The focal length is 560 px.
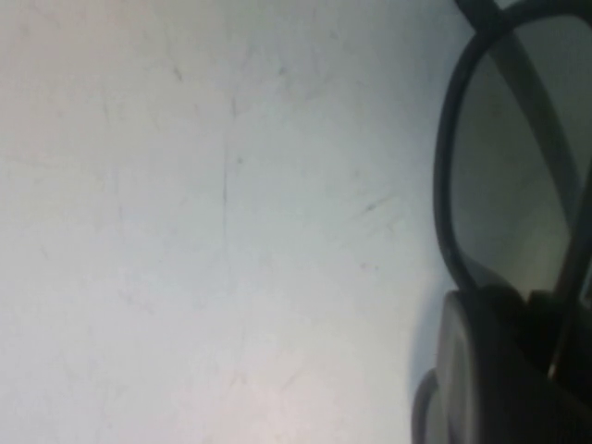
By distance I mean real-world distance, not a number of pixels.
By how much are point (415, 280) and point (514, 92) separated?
51mm

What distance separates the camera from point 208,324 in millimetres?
150

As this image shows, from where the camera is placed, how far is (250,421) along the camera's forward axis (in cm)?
16.0

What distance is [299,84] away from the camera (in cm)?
12.8

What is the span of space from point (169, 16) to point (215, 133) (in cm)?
2.7

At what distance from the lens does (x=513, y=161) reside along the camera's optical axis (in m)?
0.13

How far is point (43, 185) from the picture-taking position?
13.8cm

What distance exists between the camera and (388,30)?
0.406 ft

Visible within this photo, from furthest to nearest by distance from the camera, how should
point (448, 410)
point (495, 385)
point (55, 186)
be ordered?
point (55, 186) → point (448, 410) → point (495, 385)

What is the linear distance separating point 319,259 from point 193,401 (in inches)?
2.19

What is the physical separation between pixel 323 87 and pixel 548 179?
56mm

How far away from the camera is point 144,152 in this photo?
135mm

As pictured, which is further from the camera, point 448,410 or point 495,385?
point 448,410

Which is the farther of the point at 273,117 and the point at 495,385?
the point at 273,117

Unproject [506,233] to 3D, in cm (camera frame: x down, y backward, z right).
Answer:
(0.0, -13.6, 5.1)

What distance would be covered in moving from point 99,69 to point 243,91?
0.108 ft

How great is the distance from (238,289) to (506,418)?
9.8 centimetres

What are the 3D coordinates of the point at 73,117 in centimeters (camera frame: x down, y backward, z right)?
(-2.7, -13.2, -5.2)

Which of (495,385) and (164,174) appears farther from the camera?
(164,174)

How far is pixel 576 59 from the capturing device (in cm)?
12.1

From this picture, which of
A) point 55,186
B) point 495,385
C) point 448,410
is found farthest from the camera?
point 55,186

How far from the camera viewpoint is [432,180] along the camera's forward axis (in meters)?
0.14

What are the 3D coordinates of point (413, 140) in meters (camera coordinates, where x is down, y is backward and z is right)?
(-0.022, -0.132, 0.028)
